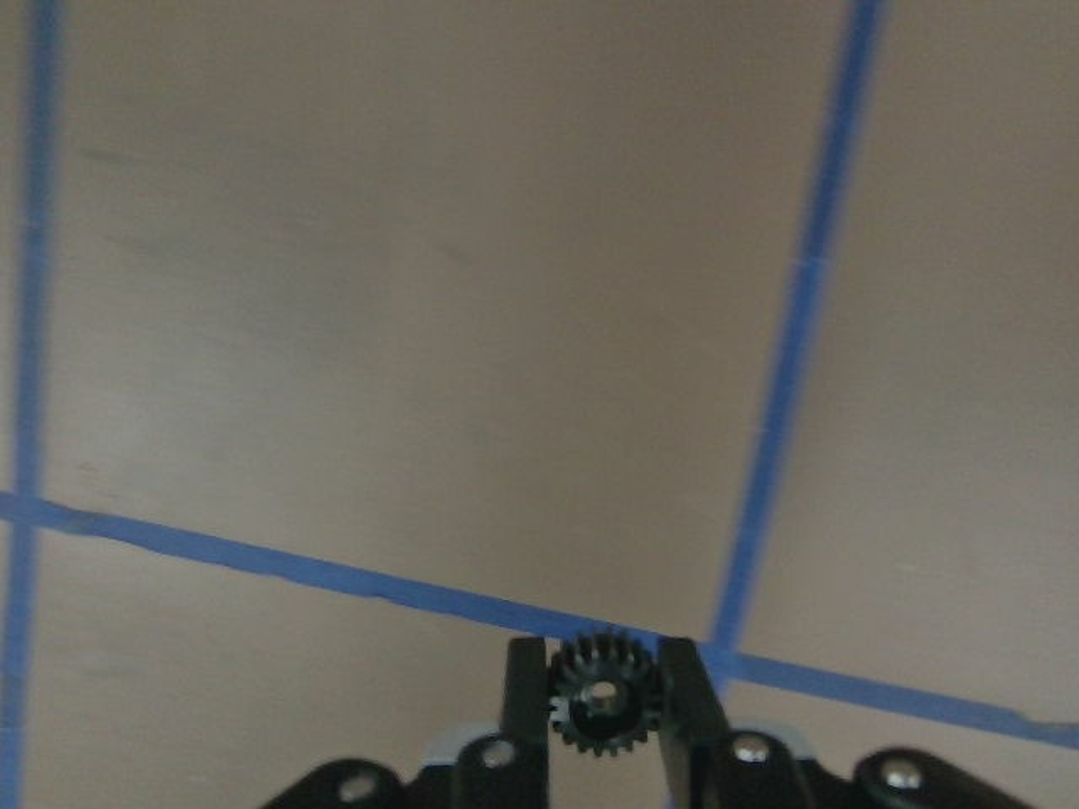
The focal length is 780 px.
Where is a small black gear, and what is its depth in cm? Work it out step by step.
Pixel: (604, 683)
Edge pixels: (599, 632), (610, 752)
Span in pixels = √((610 - 599)² + (752 - 632)²) = 121 px
True span ≈ 2.1 cm
Depth = focal length · true span / span in pixels = 780 · 2.1 / 121 = 13.5 cm
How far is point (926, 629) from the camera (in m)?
0.267
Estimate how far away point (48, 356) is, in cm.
25.6
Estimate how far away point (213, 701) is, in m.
0.279
